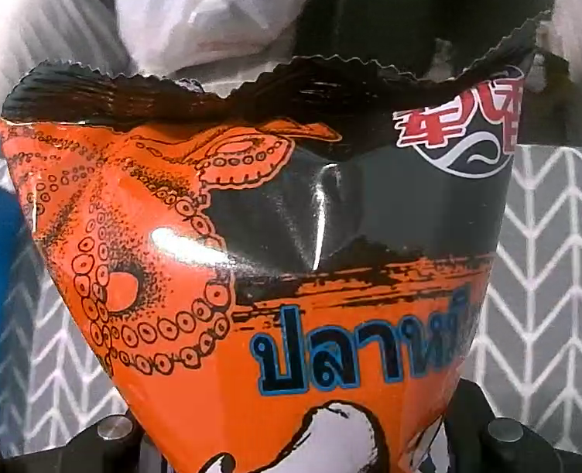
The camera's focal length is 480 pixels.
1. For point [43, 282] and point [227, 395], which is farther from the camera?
Point [43, 282].
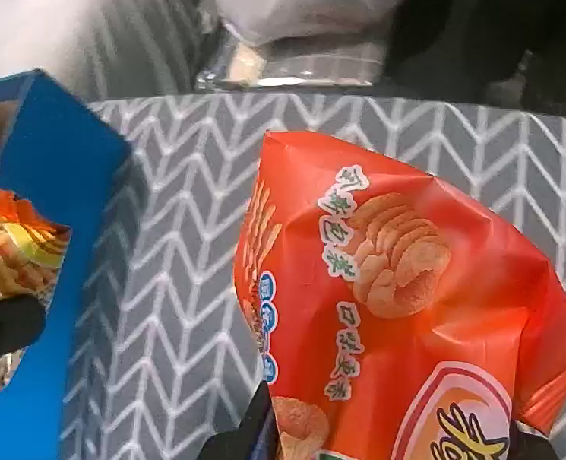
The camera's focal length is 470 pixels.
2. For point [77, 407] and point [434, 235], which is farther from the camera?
Point [77, 407].
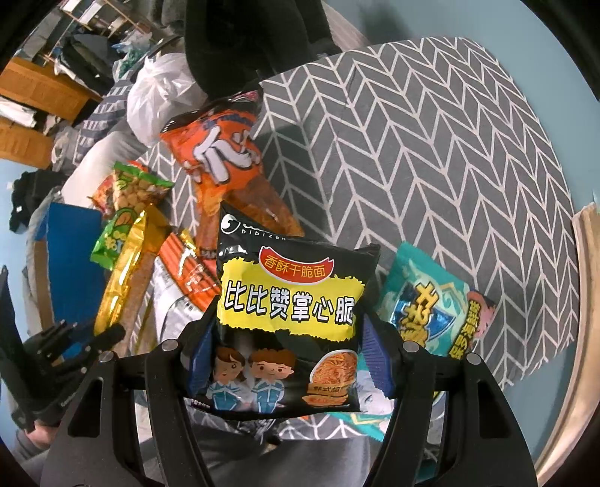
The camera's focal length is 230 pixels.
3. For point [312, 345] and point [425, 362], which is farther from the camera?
Point [312, 345].
